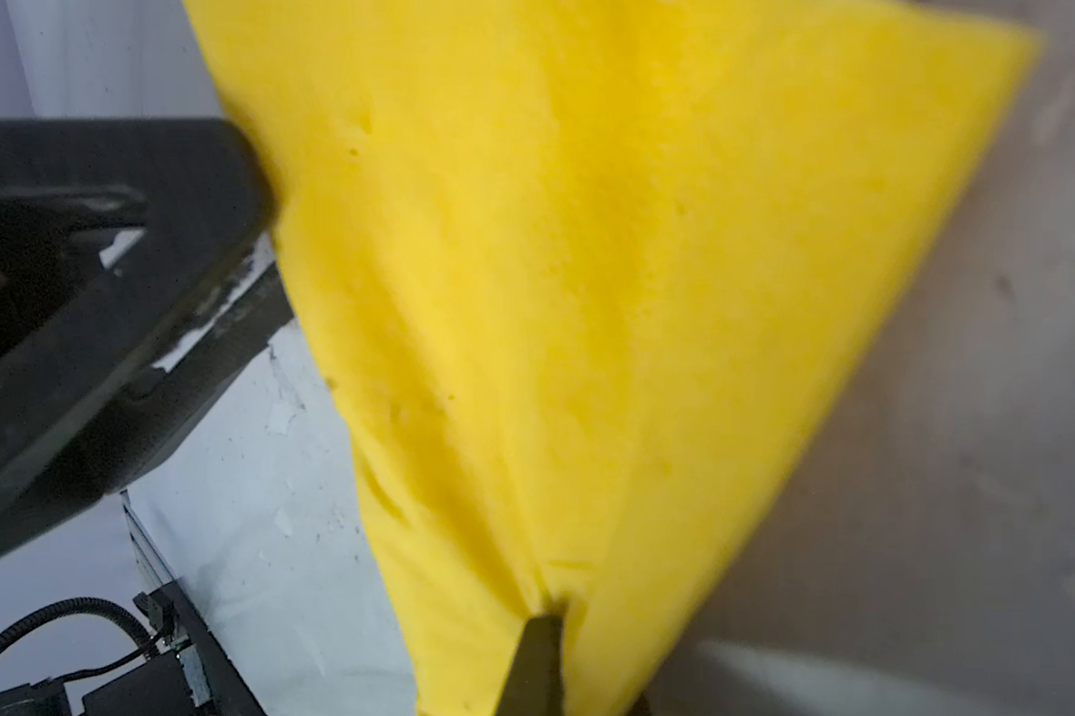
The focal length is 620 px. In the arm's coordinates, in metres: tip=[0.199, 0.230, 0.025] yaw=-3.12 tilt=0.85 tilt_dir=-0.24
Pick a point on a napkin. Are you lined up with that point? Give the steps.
Napkin: at (601, 142)
Spot straight below the gripper: (602, 609)
Error right in the image ≈ 0.015 m
Error up in the image ≈ 0.072 m
Image right, in the arm's axes = (cos(yaw), sin(yaw)) = (cos(-3.12), sin(-3.12)) = (-1.000, -0.022)
Image up, in the arm's axes = (-sin(yaw), cos(yaw)) = (0.022, -1.000)
Move = error right × image right + error up × image up = 0.015 × (-1.000, -0.022) + 0.072 × (0.022, -1.000) = (-0.013, -0.072) m
Goal = tip + move = (0.199, 0.230) + (-0.013, -0.072) = (0.186, 0.158) m
Distance to move = √((-0.013)² + (-0.072)²) = 0.073 m
Lined up (within 0.02 m)? 0.073 ≥ 0.02, so no
